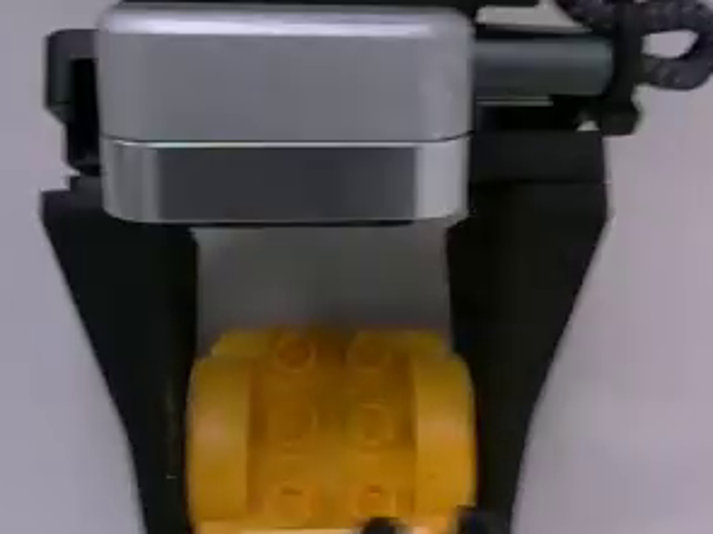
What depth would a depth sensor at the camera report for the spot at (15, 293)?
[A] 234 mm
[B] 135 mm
A
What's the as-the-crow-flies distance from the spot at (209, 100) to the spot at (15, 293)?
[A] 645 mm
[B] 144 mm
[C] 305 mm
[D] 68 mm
B
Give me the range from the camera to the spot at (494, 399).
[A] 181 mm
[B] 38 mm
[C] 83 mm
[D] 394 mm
A
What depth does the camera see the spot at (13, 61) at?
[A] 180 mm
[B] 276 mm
B
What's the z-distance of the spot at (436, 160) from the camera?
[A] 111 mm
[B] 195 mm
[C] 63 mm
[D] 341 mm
A
